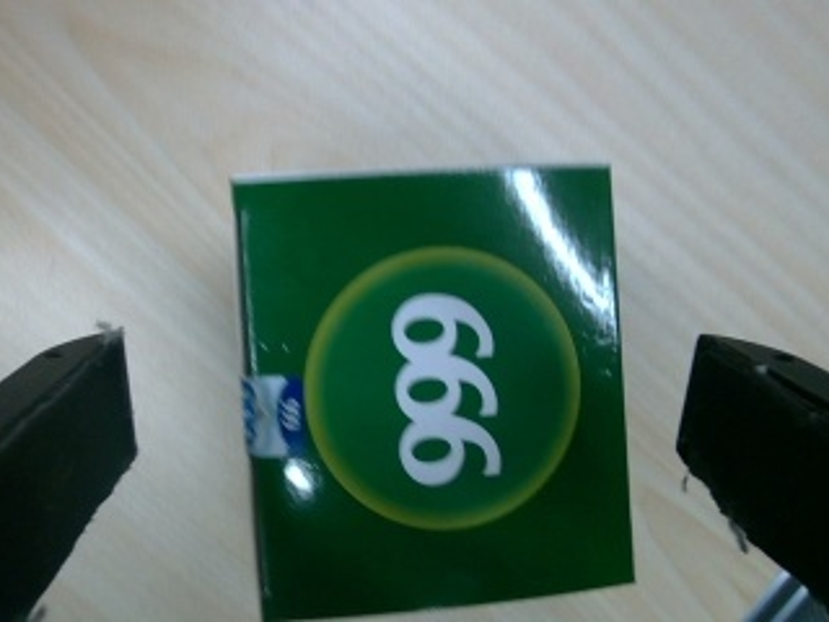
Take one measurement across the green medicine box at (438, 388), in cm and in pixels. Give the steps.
Actual span ≈ 7.3 cm
Opposite edges: (244, 399), (619, 379)
Span in pixels = √((619 - 244)² + (399 - 379)²) = 376 px
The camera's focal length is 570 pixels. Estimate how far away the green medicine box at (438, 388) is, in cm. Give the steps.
Distance from the camera = focal length × actual span / span in pixels = 570 × 7.3 / 376 = 11.1 cm
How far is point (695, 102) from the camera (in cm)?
19.3
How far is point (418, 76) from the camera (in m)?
0.186
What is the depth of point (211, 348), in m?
0.181
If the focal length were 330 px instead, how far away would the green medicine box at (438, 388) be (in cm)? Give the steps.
Distance from the camera = focal length × actual span / span in pixels = 330 × 7.3 / 376 = 6.4 cm
